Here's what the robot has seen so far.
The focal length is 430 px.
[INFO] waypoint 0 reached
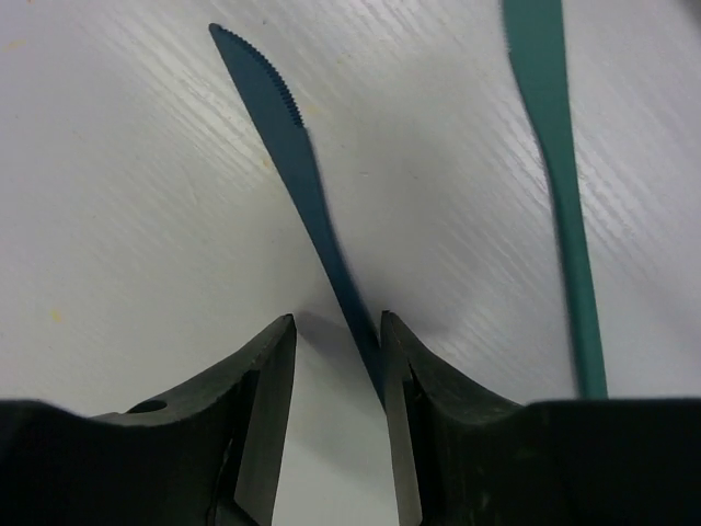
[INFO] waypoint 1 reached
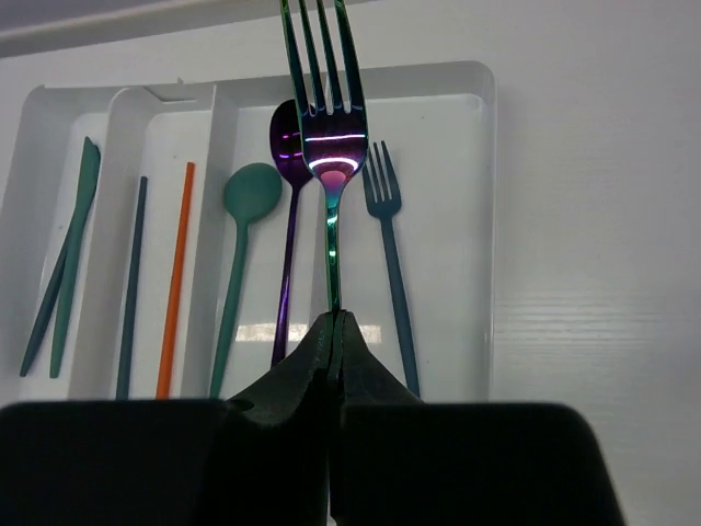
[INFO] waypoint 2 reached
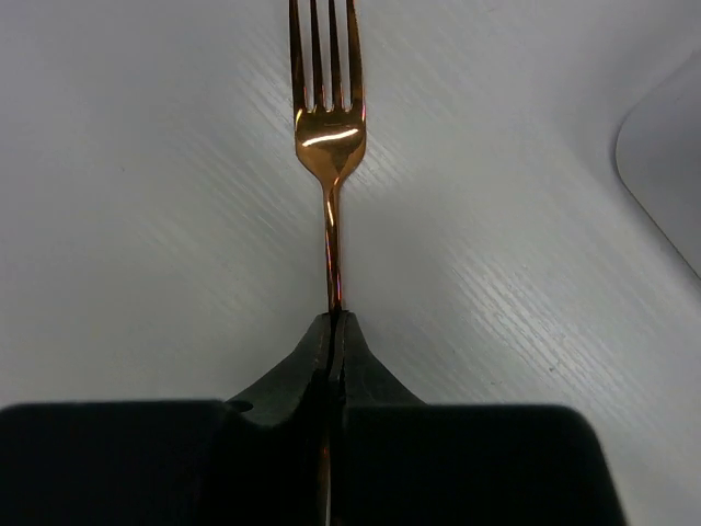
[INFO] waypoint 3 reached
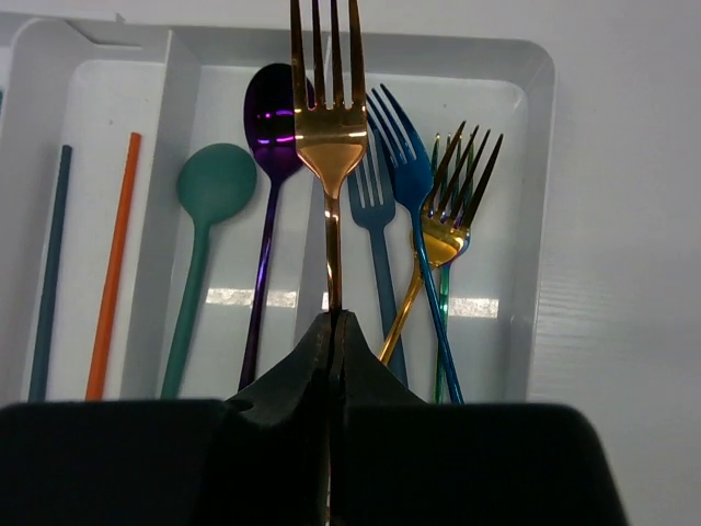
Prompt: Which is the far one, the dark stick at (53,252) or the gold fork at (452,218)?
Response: The dark stick.

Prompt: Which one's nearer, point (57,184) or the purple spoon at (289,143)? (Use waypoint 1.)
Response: The purple spoon at (289,143).

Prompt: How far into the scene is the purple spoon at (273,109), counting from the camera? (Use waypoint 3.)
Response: 20.9 cm.

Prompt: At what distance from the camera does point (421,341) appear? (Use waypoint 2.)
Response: 15.0 cm.

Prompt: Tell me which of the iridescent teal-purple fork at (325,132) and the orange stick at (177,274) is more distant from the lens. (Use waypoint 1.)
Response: The orange stick.

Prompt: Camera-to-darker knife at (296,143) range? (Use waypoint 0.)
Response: 13.2 cm.

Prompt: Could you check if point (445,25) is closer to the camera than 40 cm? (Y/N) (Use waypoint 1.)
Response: Y.

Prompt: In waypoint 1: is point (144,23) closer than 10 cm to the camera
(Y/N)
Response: N.

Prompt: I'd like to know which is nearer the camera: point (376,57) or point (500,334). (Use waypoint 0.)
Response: Point (376,57).

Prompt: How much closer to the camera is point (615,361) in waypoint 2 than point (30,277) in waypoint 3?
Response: 9.7 cm.

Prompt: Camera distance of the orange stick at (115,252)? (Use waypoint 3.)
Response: 23.4 cm.

